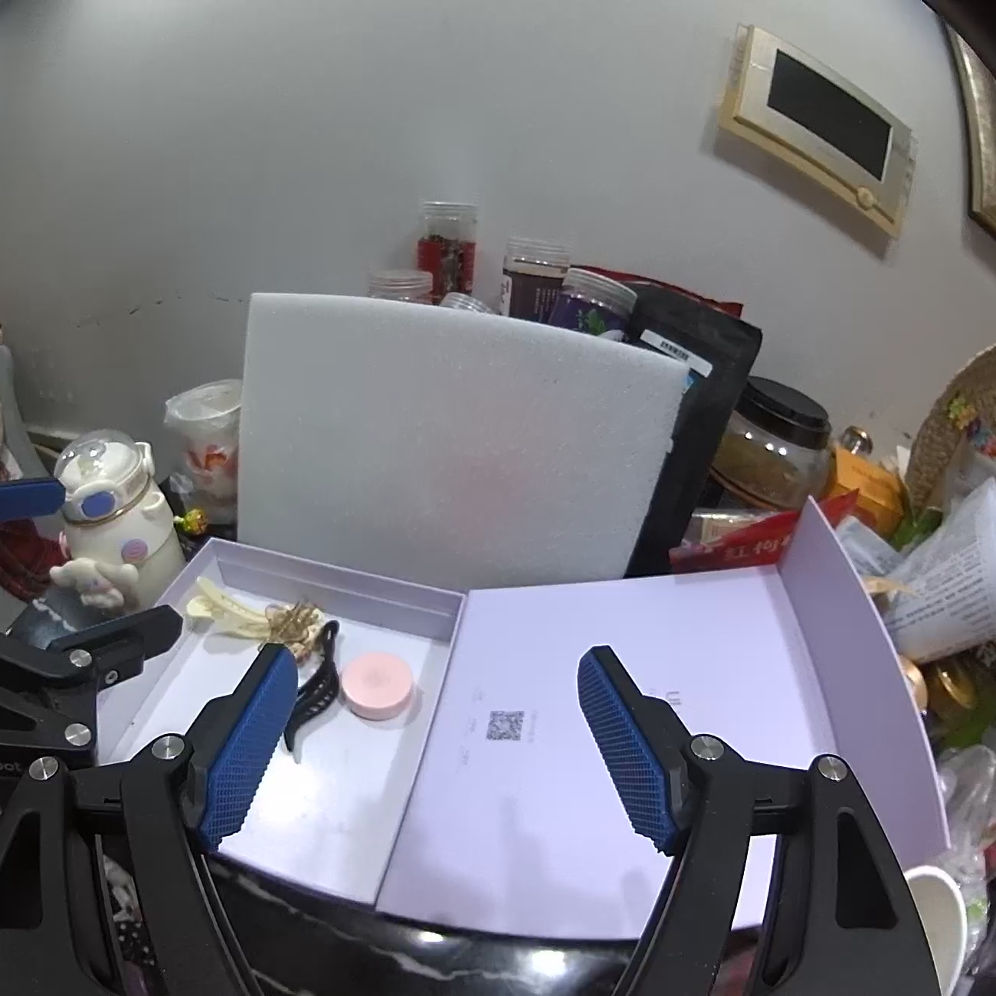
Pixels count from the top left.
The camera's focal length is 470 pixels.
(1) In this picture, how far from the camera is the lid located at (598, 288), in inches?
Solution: It's about 11.8in away.
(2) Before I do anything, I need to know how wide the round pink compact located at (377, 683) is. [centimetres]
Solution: Looks like 4.9cm.
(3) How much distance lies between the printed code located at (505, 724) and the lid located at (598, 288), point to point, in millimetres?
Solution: About 297mm apart.
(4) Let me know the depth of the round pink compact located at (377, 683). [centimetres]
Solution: 31.0cm, roughly.
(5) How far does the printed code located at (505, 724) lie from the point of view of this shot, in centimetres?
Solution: Somewhere near 23.4cm.
